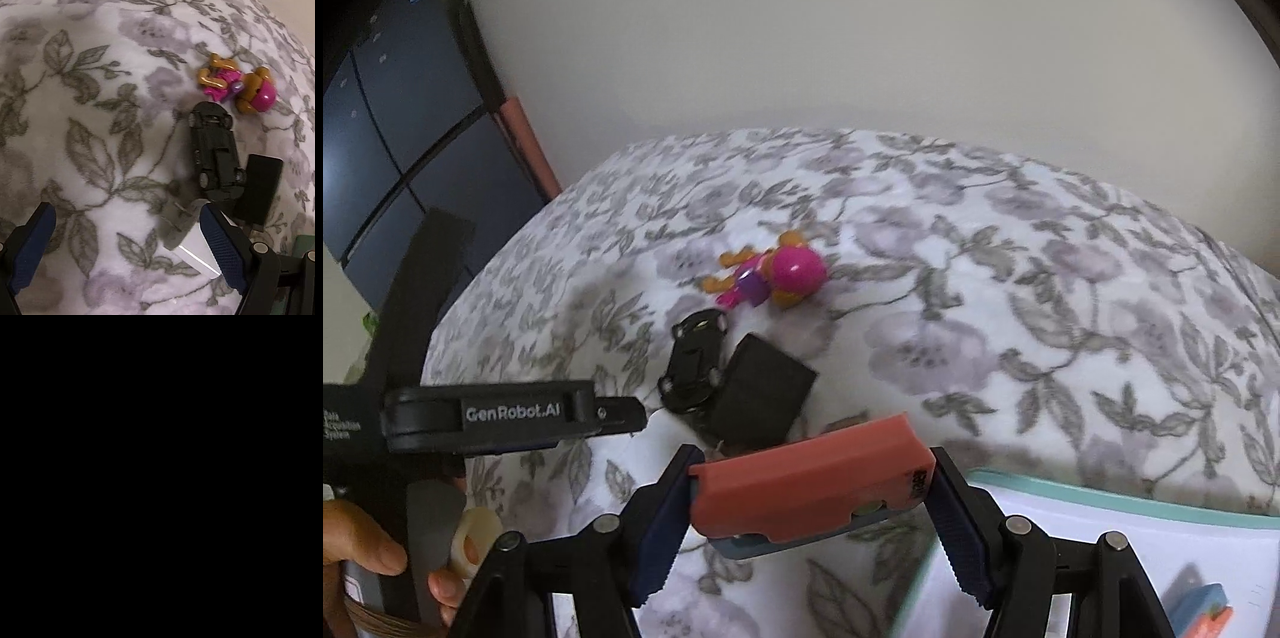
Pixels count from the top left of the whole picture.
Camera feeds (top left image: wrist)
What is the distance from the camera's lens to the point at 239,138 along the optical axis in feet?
0.605

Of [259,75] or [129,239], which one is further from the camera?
[259,75]

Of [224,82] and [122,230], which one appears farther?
[224,82]

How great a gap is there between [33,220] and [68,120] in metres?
0.078

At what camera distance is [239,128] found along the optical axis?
0.188m

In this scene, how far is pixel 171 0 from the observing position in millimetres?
204

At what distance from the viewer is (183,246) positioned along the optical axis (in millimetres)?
122

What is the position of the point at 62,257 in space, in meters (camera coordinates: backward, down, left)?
(-0.118, 0.067, 0.060)

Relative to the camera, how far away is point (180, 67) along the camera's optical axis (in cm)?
17.9

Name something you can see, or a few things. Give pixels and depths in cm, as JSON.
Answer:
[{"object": "white boxy plug", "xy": [190, 242], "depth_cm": 12.3}]

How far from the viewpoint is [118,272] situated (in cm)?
12.8

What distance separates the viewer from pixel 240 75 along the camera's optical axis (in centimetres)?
17.2

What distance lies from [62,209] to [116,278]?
60mm

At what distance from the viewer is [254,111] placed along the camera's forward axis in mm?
185

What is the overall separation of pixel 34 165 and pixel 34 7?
16.4 cm

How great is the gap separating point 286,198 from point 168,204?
14.1 centimetres

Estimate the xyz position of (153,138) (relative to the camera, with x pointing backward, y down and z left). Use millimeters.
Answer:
(-156, -14, 3)
